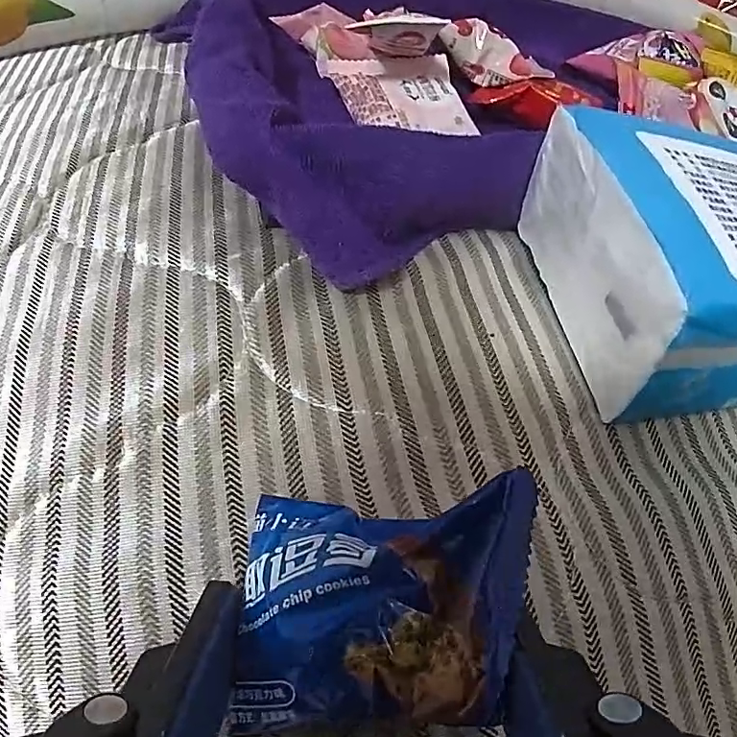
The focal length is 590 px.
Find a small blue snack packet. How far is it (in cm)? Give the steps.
Position in the image: (362, 617)
Edges: (243, 608), (523, 596)
Apparent span = sqrt((523 - 243)**2 + (608 - 596)**2) = 280 px
Real span ~ 5.3 cm
Distance from the camera = focal length * real span / apparent span = 590 * 5.3 / 280 = 11.2 cm
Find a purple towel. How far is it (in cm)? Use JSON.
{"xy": [362, 197], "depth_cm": 16.6}
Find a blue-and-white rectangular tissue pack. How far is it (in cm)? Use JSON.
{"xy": [708, 271], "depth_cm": 12.5}
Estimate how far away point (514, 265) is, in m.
0.198
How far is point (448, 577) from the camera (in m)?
0.108
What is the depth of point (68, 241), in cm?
18.3
